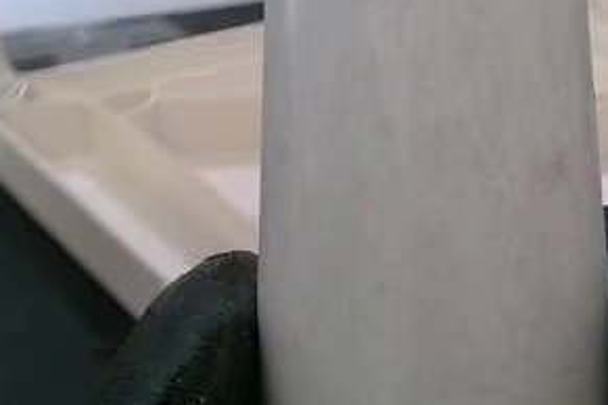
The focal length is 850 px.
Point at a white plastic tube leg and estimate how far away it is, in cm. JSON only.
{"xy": [431, 284], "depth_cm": 7.1}
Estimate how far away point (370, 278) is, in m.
0.07
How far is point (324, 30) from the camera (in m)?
0.08
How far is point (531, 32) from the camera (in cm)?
7.8
